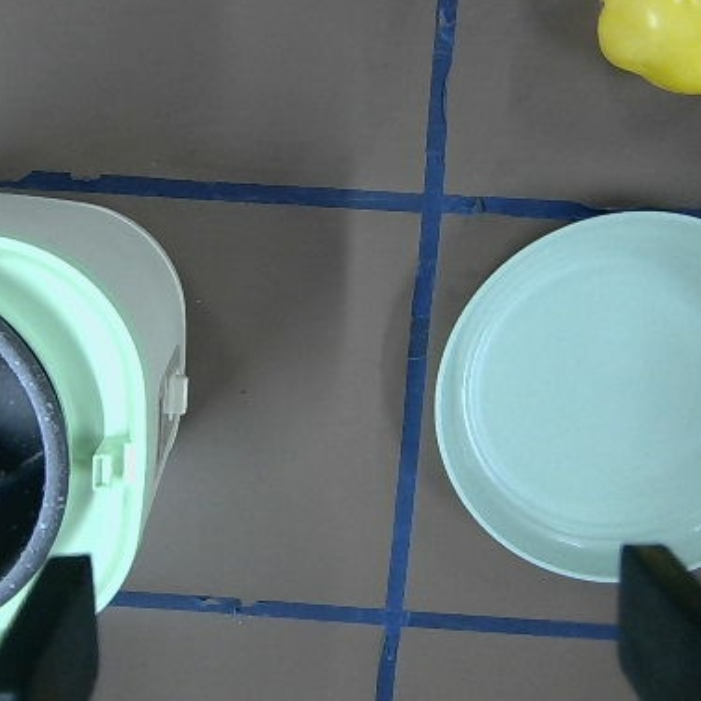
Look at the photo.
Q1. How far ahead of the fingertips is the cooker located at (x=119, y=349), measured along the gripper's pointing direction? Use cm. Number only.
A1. 14.0

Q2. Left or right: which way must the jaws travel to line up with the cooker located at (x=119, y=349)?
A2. left

